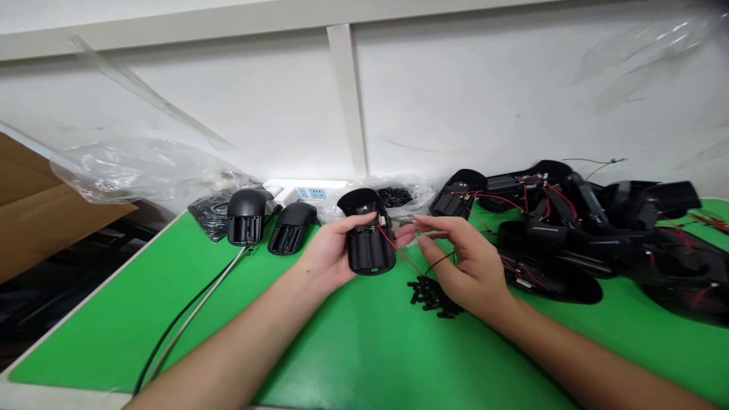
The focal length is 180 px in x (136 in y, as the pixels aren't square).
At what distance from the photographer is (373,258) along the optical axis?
0.649ft

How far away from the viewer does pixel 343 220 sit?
21.1 cm

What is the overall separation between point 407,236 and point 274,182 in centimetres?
32.5

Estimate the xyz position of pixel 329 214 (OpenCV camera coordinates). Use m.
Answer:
(-0.061, 0.020, 0.282)

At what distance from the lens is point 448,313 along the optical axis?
0.23 m

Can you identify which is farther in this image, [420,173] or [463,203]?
[420,173]

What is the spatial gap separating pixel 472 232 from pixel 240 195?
0.36m

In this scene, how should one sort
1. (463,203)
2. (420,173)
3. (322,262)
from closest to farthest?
1. (322,262)
2. (463,203)
3. (420,173)

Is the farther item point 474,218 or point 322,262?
point 474,218

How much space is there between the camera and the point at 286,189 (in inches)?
14.84

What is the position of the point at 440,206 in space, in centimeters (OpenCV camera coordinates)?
(12.2, 0.3, 30.6)

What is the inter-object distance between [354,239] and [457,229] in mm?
119

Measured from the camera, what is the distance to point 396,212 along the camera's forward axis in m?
0.30

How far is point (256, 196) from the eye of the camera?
0.32 m

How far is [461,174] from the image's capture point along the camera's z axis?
33.1 centimetres

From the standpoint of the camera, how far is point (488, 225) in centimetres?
31.9

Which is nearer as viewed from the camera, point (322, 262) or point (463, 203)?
point (322, 262)

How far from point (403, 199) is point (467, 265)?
0.696 feet

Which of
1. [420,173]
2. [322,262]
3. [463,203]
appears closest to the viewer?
[322,262]

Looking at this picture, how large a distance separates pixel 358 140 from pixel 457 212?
23.3cm

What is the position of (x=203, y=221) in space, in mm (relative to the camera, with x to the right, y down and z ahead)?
(-306, 39, 333)

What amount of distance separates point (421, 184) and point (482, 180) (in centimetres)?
11.2

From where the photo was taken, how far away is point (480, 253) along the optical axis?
17.0 centimetres
